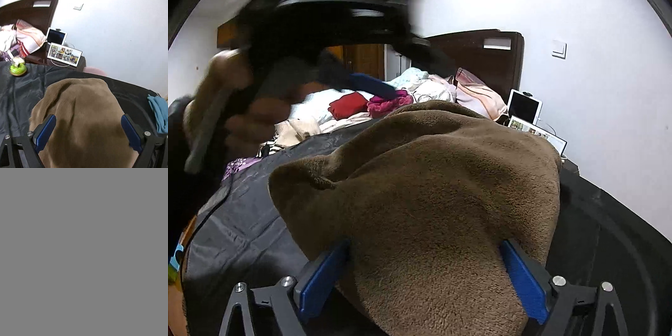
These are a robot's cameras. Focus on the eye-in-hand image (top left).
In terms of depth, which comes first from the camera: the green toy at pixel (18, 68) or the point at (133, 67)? the green toy at pixel (18, 68)
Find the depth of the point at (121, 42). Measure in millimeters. 799 mm
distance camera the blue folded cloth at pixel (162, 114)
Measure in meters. 0.339 m
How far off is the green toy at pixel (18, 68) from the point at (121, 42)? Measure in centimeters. 90.7 cm
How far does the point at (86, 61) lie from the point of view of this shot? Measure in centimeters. 102.5 cm
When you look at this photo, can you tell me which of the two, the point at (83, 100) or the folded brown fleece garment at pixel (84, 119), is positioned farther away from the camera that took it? the point at (83, 100)
